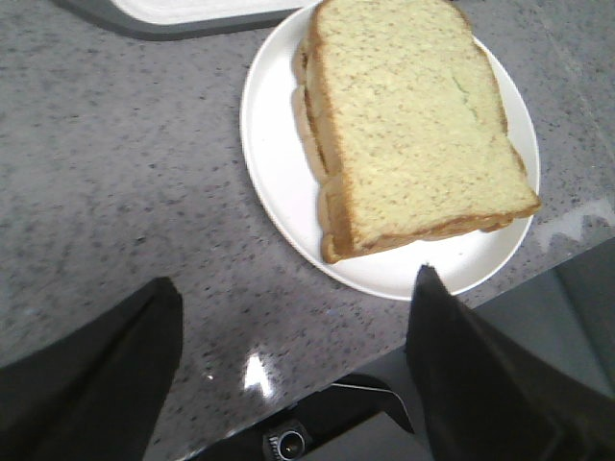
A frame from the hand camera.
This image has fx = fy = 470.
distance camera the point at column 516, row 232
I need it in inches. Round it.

~11 inches

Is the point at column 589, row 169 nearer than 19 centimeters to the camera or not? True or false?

false

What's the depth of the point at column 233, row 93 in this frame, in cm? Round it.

~26 centimeters

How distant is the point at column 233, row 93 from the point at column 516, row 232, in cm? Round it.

~18 centimeters

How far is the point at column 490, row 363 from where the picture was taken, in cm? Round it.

~8 centimeters

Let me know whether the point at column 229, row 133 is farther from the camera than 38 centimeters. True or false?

false

